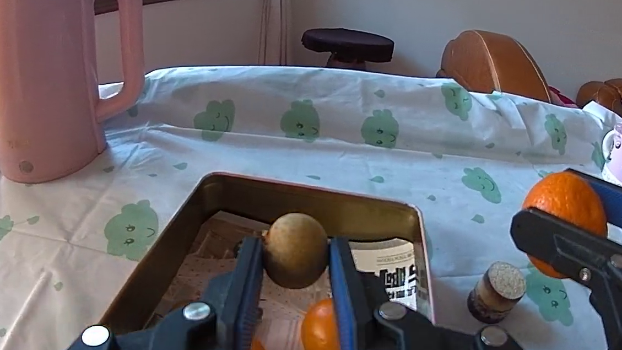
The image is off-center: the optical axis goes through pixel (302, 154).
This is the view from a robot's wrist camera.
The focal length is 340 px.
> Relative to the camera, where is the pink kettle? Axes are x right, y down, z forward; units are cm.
(-23.9, -5.5, 25.6)
